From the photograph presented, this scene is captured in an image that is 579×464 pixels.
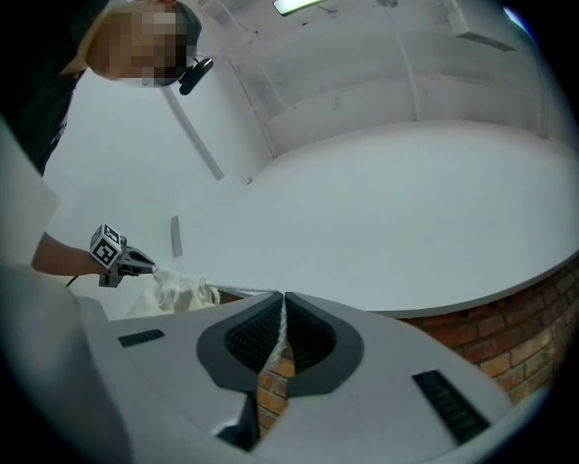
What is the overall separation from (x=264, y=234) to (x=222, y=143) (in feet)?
3.272

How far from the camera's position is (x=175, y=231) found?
0.639m

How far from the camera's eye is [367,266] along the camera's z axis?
275 mm

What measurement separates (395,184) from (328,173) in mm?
355

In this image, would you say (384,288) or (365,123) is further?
(365,123)

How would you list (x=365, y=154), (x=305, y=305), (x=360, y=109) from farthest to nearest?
(x=360, y=109), (x=365, y=154), (x=305, y=305)

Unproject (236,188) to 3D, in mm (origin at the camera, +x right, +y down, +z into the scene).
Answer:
(-392, -303, 987)

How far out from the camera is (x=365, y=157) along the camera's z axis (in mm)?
672

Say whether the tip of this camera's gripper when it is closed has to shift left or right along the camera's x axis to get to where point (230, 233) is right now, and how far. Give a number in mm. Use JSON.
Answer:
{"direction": "left", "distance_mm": 284}

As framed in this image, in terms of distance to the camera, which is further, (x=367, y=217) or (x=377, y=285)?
(x=367, y=217)

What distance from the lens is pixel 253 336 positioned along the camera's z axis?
6.8cm

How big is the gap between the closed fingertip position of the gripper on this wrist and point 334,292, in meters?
0.213

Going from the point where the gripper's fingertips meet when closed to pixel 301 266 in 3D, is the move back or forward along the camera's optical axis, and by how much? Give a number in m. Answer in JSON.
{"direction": "forward", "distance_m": 0.246}

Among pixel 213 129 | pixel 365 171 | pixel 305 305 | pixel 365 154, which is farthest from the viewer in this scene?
pixel 213 129

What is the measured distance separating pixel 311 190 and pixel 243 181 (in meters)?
0.759

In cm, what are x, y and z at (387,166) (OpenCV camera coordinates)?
(46.3, -28.4, 52.0)

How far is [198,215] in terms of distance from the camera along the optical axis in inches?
29.36

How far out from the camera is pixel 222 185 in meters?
0.934

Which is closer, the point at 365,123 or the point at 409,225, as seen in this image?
the point at 409,225

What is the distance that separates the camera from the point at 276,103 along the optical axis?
1.322 meters

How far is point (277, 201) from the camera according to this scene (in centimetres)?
69.4

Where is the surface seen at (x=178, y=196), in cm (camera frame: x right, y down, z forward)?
(-70.7, -20.3, 73.6)

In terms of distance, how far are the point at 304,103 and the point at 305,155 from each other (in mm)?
744

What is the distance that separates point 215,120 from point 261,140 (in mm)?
627

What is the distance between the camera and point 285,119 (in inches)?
55.28

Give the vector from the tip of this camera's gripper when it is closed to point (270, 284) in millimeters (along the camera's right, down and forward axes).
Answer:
(-39, 100, 246)

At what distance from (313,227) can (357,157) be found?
59.6 centimetres
